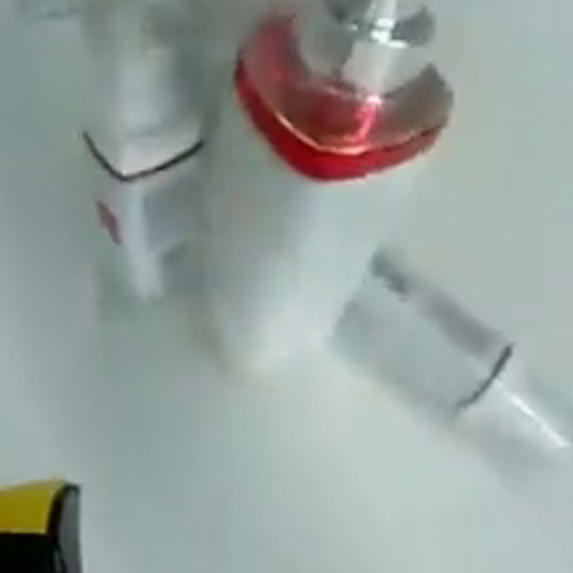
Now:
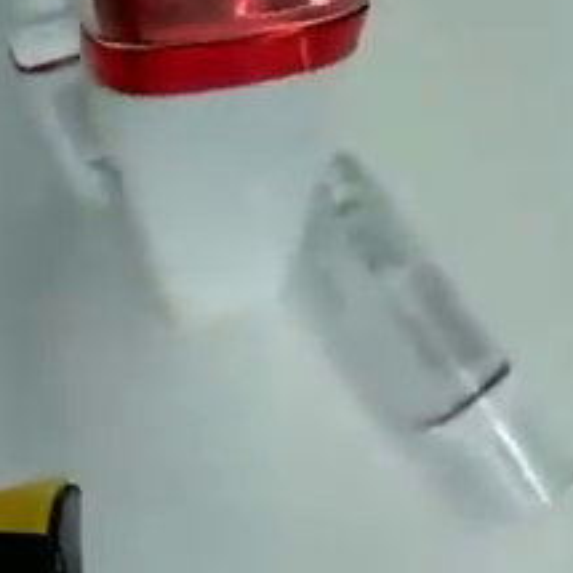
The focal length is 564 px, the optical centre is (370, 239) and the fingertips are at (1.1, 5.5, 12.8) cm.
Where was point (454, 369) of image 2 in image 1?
[470, 362]
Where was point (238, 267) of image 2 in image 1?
[311, 312]
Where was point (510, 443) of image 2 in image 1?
[524, 408]
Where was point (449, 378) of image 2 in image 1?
[469, 369]
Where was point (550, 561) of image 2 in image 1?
[570, 499]
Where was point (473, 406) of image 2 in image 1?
[490, 388]
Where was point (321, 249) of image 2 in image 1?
[361, 290]
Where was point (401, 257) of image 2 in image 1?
[409, 283]
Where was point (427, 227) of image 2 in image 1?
[408, 261]
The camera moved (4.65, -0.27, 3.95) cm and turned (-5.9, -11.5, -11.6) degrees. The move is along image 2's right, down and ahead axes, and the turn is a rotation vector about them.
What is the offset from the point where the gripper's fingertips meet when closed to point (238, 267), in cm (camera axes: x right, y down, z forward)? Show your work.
Same point in image 1: (311, 312)
Lens distortion: small
With the camera's turn undone = (311, 312) rotated by (5.9, 11.5, 11.6) degrees = (416, 252)
Parallax in x = 416 - 238 = 178 px
Pixels from centre = 416 - 370 = 46 px
Depth = (focal length × move right - pixels from centre × move ahead) / parallax = (564 × 4.65 - 46 × 3.95) / 178 = (2622.6 - 181.7) / 178 = 2440.9 / 178 = 13.7 cm
Right of the camera = (x - centre x) × depth / focal length = (238 - 370) × 13.7 / 564 = -3.2 cm
Down from the camera = (y - centre y) × depth / focal length = (267 - 239) × 13.7 / 564 = 0.7 cm
Offset = (right, down, depth) - fingertips = (-3.2, 0.7, 13.7) - (1.1, 5.5, 12.8) = (-4.3, -4.8, 0.9) cm
Would the fingertips close on that exact spot? no
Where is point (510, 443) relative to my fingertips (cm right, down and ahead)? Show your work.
Same point in image 1: (524, 408)
Lens distortion: significant, but it mostly cancels in the depth
With the camera's turn undone = (524, 408) rotated by (5.9, 11.5, 11.6) degrees = (613, 396)
Parallax in x = 613 - 510 = 103 px
Pixels from centre = 613 - 370 = 243 px
Depth = (focal length × move right - pixels from centre × move ahead) / parallax = (564 × 4.65 - 243 × 3.95) / 103 = (2622.6 - 959.85) / 103 = 1662.75 / 103 = 16.1 cm
Right of the camera ≈ 4.3 cm
Down from the camera ≈ 6.2 cm
Offset = (right, down, depth) - fingertips = (4.3, 6.2, 16.1) - (1.1, 5.5, 12.8) = (3.2, 0.7, 3.3) cm
Would the fingertips close on that exact spot? no
